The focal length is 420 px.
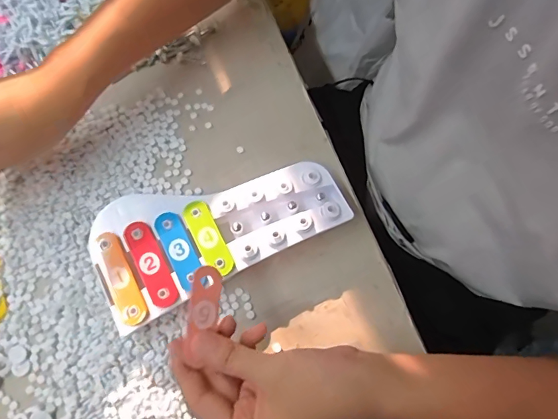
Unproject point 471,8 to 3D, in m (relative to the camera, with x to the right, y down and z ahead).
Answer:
(0.124, -0.130, 0.274)

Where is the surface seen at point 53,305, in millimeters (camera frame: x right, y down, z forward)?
(-209, 89, 391)

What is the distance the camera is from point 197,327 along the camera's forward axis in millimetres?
291

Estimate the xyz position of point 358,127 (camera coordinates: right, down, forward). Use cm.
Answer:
(10.1, -10.5, 54.2)

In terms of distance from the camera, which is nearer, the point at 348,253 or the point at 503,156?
the point at 503,156

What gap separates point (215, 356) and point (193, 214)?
142mm

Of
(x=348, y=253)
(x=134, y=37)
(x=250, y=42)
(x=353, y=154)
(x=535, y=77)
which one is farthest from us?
(x=353, y=154)

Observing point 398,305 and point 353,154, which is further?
point 353,154

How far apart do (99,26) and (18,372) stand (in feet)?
1.01

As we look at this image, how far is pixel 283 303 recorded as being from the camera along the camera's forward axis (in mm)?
395

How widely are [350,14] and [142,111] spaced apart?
35.5cm

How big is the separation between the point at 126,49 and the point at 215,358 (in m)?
0.26

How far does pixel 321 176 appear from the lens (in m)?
0.40

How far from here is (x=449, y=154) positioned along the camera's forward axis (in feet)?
1.22

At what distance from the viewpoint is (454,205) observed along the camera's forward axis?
1.267ft

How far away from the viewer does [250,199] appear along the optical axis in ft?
1.27

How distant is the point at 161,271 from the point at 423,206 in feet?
0.83

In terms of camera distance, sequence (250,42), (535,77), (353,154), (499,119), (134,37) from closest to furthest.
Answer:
(535,77) < (499,119) < (134,37) < (250,42) < (353,154)

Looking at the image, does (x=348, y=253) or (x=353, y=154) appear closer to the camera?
(x=348, y=253)

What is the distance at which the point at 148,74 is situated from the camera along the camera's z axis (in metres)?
0.46

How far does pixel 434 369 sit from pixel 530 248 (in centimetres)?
12.2

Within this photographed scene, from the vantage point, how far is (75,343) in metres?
0.38

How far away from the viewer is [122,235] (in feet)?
1.24
